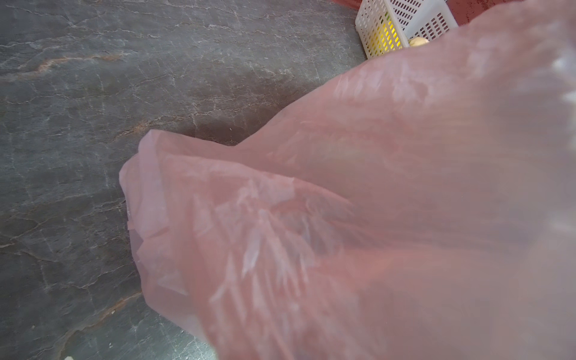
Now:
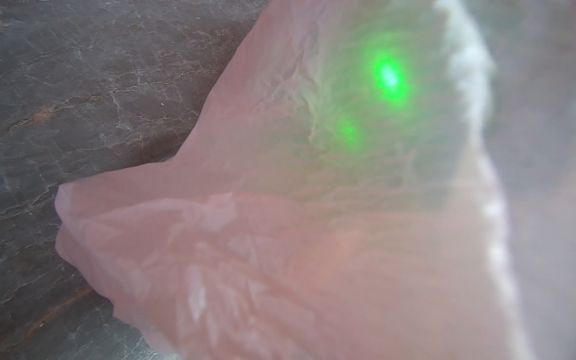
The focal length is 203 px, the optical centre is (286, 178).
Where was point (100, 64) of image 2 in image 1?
[187, 90]
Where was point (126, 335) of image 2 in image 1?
[177, 338]
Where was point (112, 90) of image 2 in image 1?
[193, 113]
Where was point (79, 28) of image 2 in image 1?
[176, 60]
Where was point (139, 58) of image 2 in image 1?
[217, 88]
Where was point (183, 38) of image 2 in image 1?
[253, 74]
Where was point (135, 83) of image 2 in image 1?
[211, 108]
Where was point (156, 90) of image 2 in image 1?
[227, 116]
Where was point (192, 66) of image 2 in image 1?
[257, 98]
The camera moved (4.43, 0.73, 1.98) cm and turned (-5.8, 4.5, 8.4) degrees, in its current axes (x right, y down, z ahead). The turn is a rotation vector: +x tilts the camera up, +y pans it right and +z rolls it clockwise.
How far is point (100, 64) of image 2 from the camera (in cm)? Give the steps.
Same point in image 1: (187, 90)
Lens distortion: small, but non-square pixels can throw off triangulation
Depth by eye ≈ 24.3 cm
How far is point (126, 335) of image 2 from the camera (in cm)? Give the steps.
Same point in image 1: (177, 338)
Lens distortion: small, but non-square pixels can throw off triangulation
Depth by eye ≈ 18.5 cm
